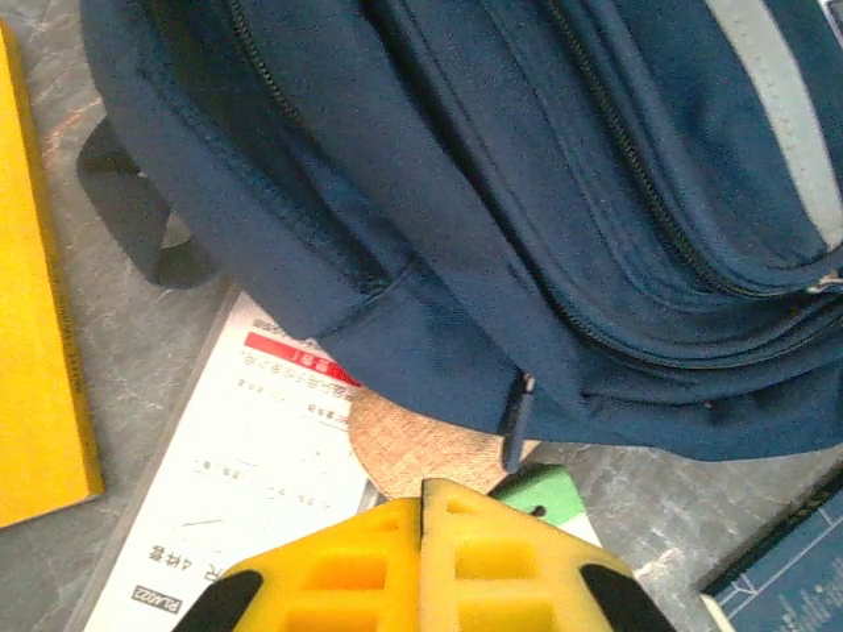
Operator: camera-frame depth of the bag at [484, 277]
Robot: It's about 13.2 cm away.
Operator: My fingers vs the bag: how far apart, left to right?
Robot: Maybe 1.5 cm to the right.
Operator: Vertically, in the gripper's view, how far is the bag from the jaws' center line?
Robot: Go 2.4 cm up.
